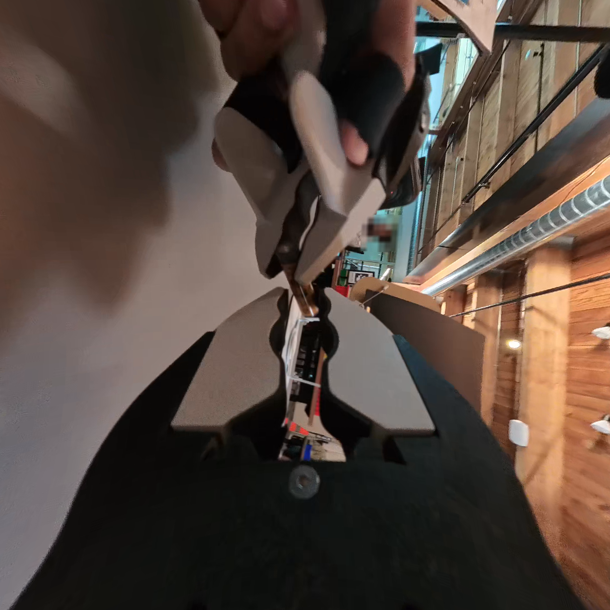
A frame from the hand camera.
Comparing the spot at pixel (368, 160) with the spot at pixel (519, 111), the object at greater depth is the spot at pixel (519, 111).
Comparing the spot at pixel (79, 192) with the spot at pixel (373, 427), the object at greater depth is the spot at pixel (79, 192).
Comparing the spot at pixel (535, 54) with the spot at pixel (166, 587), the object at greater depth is the spot at pixel (535, 54).
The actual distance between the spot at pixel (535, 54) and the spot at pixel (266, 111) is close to 7024 millimeters.
